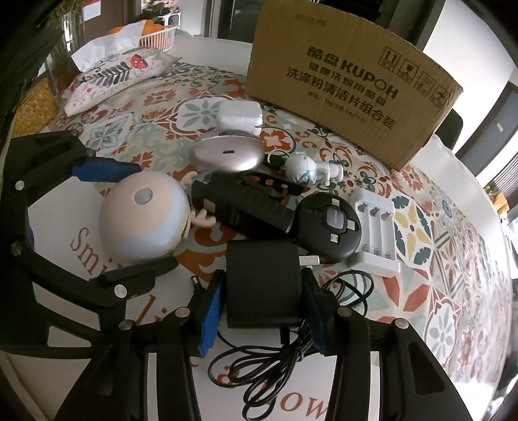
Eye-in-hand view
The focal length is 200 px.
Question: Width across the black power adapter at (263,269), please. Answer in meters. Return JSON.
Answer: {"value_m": 0.040}

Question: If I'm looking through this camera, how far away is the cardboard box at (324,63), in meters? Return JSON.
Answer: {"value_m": 0.145}

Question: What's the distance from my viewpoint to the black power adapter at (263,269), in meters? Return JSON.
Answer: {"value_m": 0.107}

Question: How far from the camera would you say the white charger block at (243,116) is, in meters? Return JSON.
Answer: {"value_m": 0.167}

